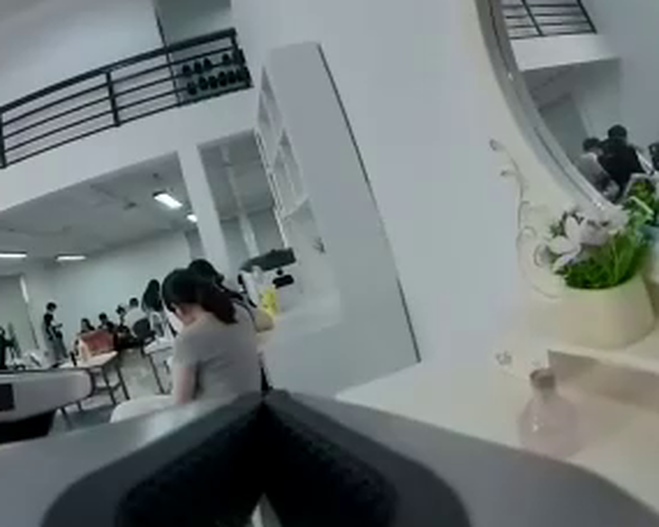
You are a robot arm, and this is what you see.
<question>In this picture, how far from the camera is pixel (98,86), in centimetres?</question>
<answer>316.8</answer>
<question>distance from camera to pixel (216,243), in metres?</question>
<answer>3.357</answer>
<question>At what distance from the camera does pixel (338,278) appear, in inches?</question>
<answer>55.1</answer>
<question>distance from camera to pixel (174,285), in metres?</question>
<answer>1.243</answer>
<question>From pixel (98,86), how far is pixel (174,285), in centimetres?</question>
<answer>355.8</answer>
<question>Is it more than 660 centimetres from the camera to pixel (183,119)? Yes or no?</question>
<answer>No</answer>
